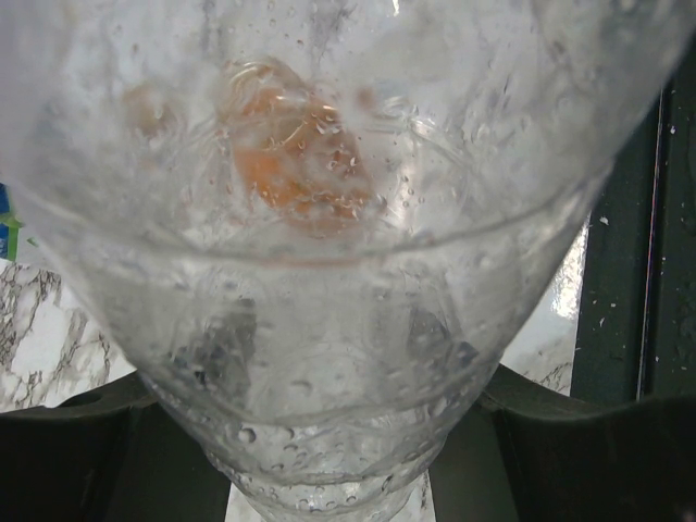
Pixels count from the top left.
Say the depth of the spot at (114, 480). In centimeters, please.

About 6.1 centimeters from the camera.

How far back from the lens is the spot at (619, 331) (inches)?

About 9.4 inches.

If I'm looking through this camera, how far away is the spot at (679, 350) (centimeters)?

22.7 centimeters, roughly.

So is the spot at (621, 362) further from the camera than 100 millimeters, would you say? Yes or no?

yes

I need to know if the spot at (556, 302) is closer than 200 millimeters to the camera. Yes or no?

no

